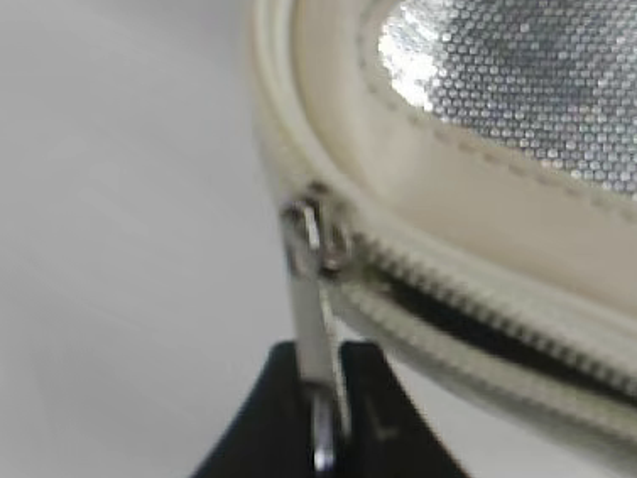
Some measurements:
How far back from the spot at pixel (x=573, y=277) is the spot at pixel (x=173, y=347) along the optical axis? Tell me briefly.
It's 144 mm farther away.
Is the spot at pixel (x=534, y=2) more than 160 mm from where the picture was taken? True or false?
false
Between the spot at pixel (x=575, y=375) and the spot at pixel (x=70, y=311), how much farther out is the latter? Tell me briefly.
Roughly 149 mm.
More than 100 mm between the camera and the spot at pixel (x=560, y=458)? True or false?
true
In this picture, how far from the camera is the spot at pixel (x=227, y=254)? Tell me briefly.
About 254 mm from the camera.
